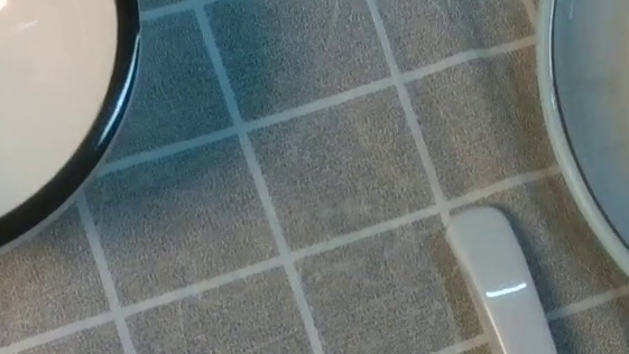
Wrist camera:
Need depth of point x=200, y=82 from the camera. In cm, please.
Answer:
28.8
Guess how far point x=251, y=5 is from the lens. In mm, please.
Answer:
296
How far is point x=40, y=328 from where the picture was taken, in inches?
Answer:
10.3
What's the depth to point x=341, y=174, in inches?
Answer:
11.3
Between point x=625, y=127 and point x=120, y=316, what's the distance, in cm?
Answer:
15.1
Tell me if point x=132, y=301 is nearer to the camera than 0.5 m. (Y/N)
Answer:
Y
